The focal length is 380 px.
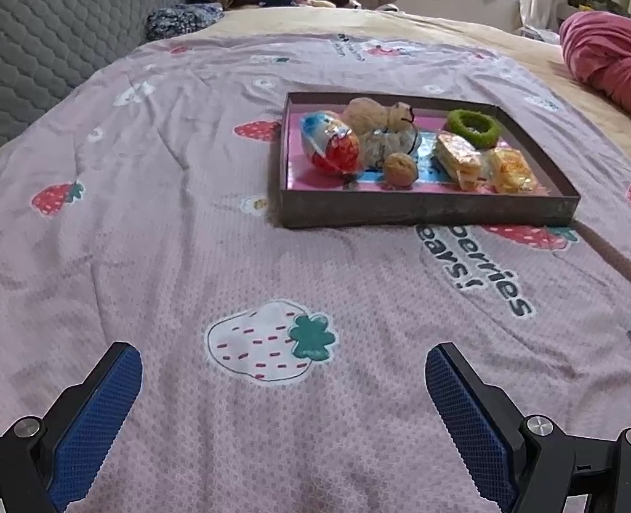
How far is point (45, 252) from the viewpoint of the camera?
26.1 centimetres

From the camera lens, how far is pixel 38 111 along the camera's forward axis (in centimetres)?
55.1

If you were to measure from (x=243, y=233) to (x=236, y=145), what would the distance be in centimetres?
15.8

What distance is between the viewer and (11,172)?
343mm

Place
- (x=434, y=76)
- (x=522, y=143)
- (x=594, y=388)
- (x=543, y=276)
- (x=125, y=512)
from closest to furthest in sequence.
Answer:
(x=125, y=512) < (x=594, y=388) < (x=543, y=276) < (x=522, y=143) < (x=434, y=76)

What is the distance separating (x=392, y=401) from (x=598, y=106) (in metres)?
0.897

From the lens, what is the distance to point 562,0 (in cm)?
210.4

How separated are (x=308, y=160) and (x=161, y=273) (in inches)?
7.82

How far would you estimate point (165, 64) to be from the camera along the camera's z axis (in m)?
0.635

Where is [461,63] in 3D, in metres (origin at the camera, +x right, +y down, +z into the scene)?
(0.327, -0.415, 0.713)

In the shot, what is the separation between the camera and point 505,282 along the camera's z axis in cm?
26.8

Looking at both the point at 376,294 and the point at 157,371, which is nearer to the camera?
the point at 157,371

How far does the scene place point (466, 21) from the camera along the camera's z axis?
7.776 ft

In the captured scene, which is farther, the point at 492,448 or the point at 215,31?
the point at 215,31

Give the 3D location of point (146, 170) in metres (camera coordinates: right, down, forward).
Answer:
(-0.176, -0.089, 0.363)

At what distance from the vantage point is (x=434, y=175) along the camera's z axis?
14.92 inches

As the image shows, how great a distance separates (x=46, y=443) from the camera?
60 millimetres

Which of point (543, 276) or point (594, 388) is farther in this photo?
point (543, 276)

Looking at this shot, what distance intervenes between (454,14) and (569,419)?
3054mm

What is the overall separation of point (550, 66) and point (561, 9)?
2325 mm

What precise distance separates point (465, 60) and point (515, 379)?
2.556 feet

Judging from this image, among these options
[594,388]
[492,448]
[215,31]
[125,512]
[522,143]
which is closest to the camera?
[492,448]

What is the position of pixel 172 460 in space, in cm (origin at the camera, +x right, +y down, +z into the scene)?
(-7.0, 10.4, 16.2)
